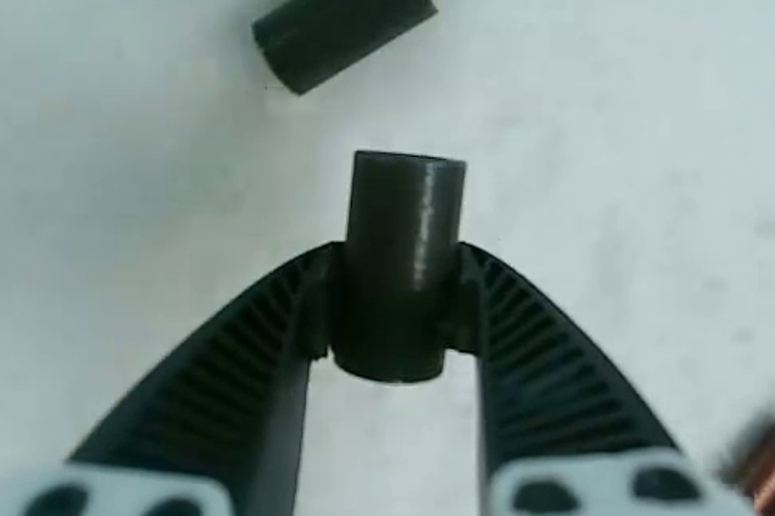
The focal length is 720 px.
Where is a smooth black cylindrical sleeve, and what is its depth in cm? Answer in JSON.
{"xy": [407, 202], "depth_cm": 11.6}
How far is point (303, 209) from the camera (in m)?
0.16
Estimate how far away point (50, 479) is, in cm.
7.6
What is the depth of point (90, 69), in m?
0.15
